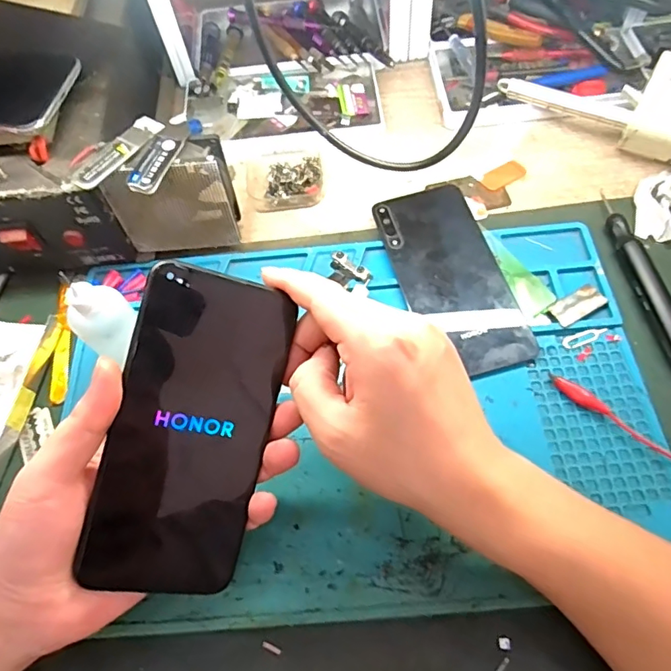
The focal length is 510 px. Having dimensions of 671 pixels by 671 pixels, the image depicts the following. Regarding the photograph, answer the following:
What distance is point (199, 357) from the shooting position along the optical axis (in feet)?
1.736

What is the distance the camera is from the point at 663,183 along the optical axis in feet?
1.234

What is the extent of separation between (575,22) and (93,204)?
43.3 centimetres

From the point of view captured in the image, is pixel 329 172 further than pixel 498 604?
Yes

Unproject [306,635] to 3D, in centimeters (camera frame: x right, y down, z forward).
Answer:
(-1.6, 16.4, 27.8)

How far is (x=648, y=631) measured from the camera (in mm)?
213

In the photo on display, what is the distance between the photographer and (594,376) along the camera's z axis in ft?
1.080

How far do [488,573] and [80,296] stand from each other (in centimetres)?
27.9

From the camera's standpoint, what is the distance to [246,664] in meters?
0.269

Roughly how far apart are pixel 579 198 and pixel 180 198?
11.87 inches

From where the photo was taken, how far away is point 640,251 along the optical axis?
357 millimetres

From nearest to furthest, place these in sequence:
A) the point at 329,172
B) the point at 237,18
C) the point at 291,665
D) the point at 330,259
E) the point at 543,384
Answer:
the point at 291,665, the point at 543,384, the point at 330,259, the point at 329,172, the point at 237,18

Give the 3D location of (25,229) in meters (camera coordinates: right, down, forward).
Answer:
(-0.212, -0.072, 0.346)

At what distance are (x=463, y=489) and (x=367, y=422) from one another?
0.171ft

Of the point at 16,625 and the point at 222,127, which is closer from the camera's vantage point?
the point at 16,625

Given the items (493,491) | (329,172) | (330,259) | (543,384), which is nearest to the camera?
(493,491)

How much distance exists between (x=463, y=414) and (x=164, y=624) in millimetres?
202

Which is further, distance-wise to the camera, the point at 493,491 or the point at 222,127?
the point at 222,127

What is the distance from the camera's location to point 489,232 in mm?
381

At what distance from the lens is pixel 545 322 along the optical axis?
0.348m

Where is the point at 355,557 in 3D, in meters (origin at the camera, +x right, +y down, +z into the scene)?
(0.011, 0.127, 0.288)

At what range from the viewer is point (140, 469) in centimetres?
46.5

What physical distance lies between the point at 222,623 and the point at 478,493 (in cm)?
16.3
